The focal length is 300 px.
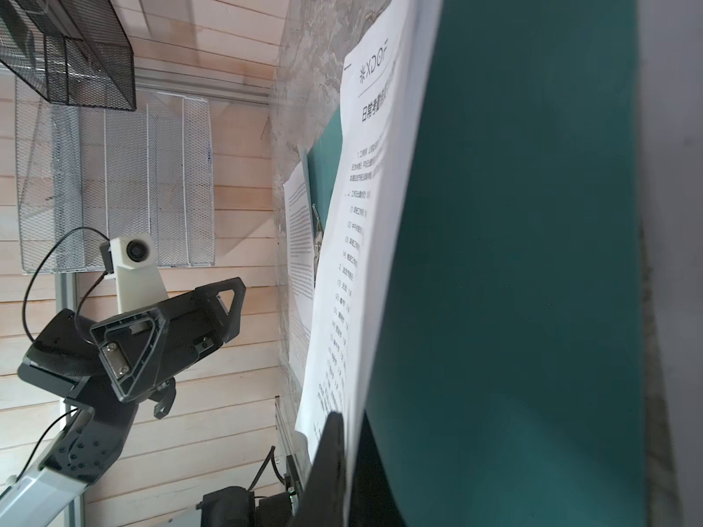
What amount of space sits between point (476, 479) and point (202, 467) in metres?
0.828

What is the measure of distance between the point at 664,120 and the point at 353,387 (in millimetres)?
95

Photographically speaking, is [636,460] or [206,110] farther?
[206,110]

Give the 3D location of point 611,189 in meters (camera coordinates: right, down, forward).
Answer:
(0.065, -0.017, 0.076)

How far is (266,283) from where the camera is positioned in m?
0.766

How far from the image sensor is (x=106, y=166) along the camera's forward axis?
53.0cm

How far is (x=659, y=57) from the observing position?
68 mm

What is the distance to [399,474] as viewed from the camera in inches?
7.04

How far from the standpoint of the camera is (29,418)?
23.23 inches

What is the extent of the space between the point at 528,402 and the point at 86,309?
0.831 metres

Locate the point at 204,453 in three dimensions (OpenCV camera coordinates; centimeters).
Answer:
(-36.4, 44.0, 72.0)

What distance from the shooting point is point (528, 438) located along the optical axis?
101mm

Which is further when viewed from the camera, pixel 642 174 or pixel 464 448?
pixel 464 448

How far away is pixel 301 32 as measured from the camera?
37.1 cm

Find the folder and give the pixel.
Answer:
(508, 273)

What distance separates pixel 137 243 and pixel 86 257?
455 millimetres

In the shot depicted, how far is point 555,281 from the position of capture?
90 mm

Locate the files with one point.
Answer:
(375,136)
